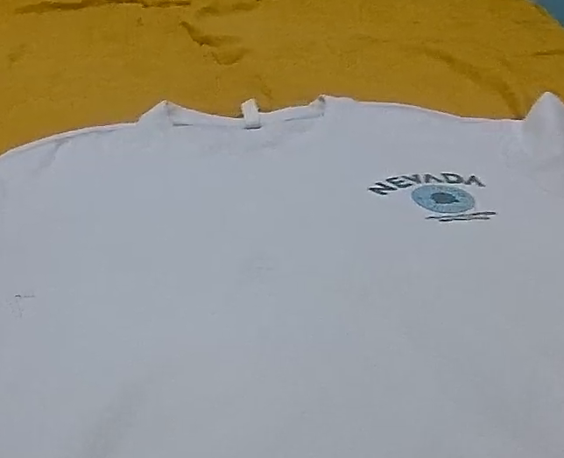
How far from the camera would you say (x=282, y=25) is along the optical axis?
0.932m

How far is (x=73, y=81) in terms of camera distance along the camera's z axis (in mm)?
729

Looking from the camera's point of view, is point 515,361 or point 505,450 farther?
point 515,361

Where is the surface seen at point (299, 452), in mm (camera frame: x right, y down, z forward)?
(9, 98, 276)

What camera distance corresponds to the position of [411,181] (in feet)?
1.763

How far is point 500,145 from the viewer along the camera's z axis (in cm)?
61.1

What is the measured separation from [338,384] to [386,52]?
60.4cm

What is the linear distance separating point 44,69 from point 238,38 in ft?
0.859

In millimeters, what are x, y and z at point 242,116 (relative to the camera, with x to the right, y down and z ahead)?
(-37, -112, 642)

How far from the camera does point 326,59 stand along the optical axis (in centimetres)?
79.7

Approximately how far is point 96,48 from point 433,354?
0.689 metres

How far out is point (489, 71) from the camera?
76.0cm

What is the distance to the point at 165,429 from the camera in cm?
28.5

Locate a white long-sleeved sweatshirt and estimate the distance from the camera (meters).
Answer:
(285, 328), 0.360 meters

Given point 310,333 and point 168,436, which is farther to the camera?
point 310,333

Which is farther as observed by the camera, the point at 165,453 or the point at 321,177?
the point at 321,177

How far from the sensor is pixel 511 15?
1160mm

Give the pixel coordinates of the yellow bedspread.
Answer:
(197, 4)

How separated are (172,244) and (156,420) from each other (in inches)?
6.53
